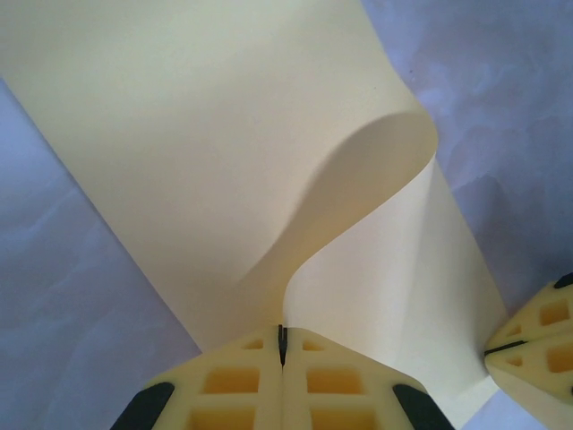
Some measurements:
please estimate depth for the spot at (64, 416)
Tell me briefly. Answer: Estimated at 0.089 metres.
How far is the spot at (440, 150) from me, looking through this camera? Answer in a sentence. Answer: The depth is 0.123 metres.
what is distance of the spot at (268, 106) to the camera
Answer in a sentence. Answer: I'd say 0.102 metres.
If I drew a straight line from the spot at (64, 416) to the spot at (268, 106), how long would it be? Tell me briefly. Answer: 0.098 metres or so.
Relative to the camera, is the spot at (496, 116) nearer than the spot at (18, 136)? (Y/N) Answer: N
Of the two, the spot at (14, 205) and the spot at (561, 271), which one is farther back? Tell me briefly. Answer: The spot at (561, 271).
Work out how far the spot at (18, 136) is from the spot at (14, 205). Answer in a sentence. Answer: I get 0.016 metres.
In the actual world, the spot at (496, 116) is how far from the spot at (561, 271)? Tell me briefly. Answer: Best guess: 0.073 metres.
